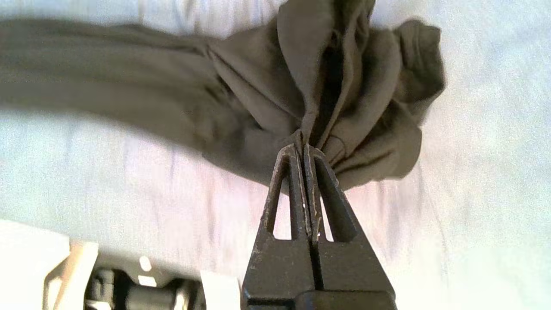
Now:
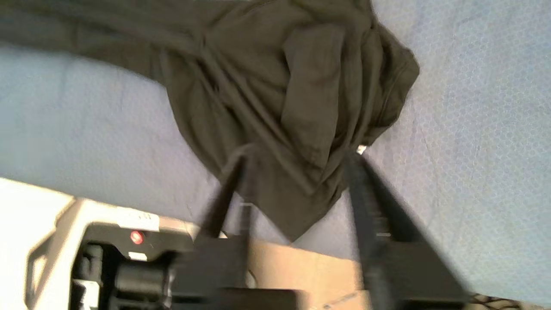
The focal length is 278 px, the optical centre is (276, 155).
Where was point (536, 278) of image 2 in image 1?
out of view
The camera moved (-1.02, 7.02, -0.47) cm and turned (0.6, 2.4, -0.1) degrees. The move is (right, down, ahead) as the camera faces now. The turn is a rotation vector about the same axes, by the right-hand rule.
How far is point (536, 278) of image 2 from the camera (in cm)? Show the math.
Same point in image 1: out of view, so can't triangulate
Depth ≈ 30.8 cm
